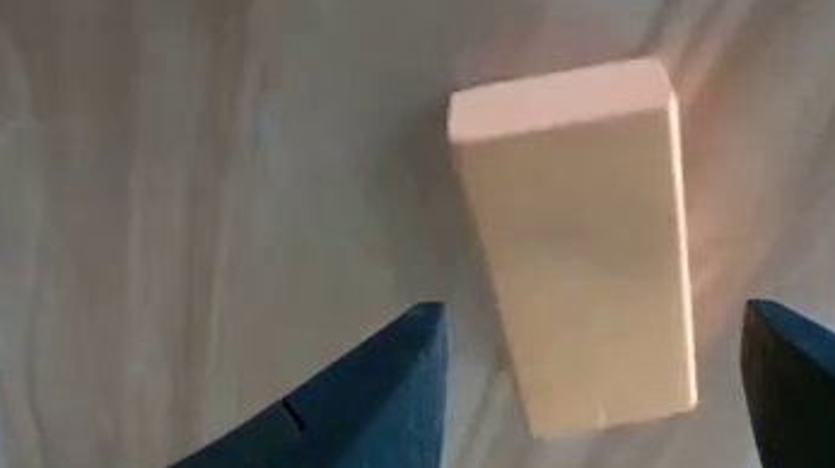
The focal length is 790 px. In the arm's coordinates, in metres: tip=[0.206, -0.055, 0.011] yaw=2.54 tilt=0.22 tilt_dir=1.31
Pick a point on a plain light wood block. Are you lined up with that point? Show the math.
Plain light wood block: pixel (575, 247)
Going straight down, the gripper lands at: (594, 283)
Offset right in the picture ≈ -0.004 m
Offset up in the picture ≈ 0.007 m
Picture right, in the arm's axes = (cos(yaw), sin(yaw)) = (cos(2.54), sin(2.54)) = (-0.824, 0.566)
Picture up, in the arm's axes = (-sin(yaw), cos(yaw)) = (-0.566, -0.824)
Move = offset right * picture right + offset up * picture up = -0.004 * (-0.824, 0.566) + 0.007 * (-0.566, -0.824) = (-0.001, -0.008) m
New position = tip + move = (0.206, -0.055) + (-0.001, -0.008) = (0.205, -0.063) m
Length of the move = sqrt((-0.001)^2 + (-0.008)^2) = 0.008 m
Lined up (within 0.02 m)? 0.008 < 0.02, so yes
